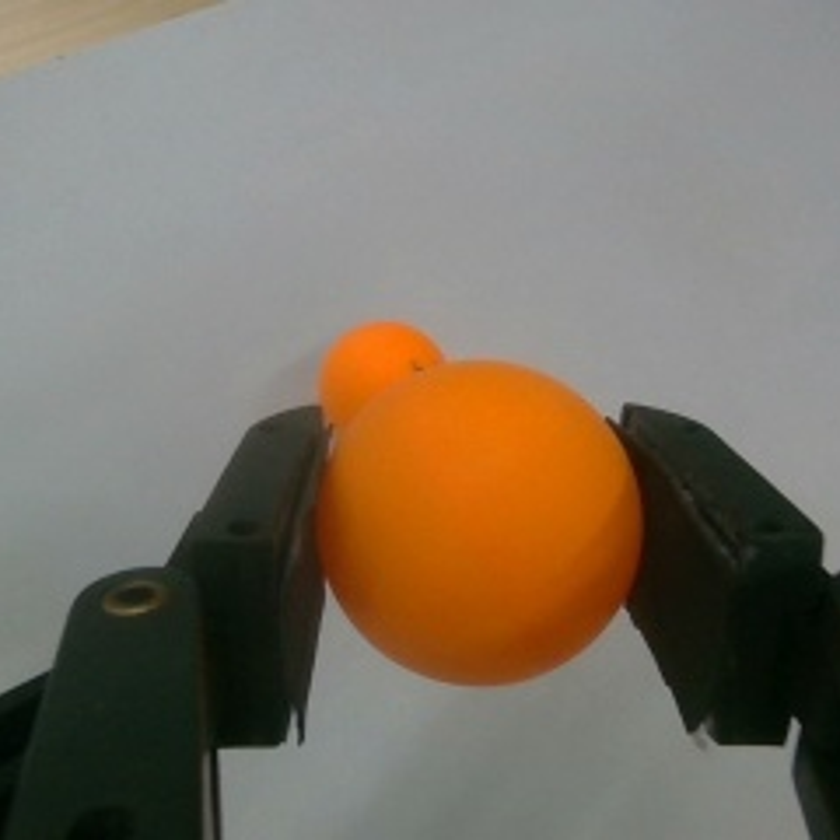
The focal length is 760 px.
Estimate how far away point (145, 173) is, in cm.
29.8
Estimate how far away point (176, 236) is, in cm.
28.2
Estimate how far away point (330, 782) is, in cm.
18.7
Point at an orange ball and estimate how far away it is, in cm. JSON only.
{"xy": [379, 351], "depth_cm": 21.3}
